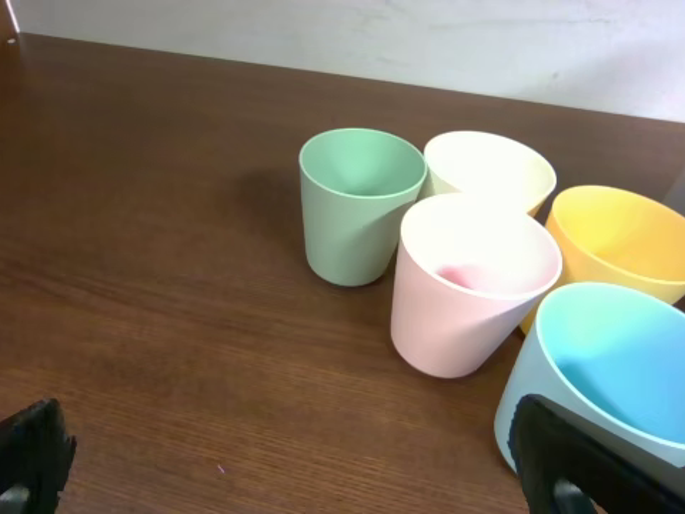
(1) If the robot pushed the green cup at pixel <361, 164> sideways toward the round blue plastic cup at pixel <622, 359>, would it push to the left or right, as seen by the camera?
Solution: right
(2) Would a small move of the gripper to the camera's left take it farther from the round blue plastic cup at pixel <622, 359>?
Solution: yes
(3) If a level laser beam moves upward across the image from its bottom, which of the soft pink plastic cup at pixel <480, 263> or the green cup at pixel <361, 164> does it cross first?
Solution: the soft pink plastic cup
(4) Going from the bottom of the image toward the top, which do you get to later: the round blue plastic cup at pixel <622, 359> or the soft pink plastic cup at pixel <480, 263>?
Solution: the soft pink plastic cup
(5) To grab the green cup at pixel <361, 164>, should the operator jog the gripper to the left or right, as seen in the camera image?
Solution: right
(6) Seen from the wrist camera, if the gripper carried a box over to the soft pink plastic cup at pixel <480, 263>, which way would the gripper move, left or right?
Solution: right
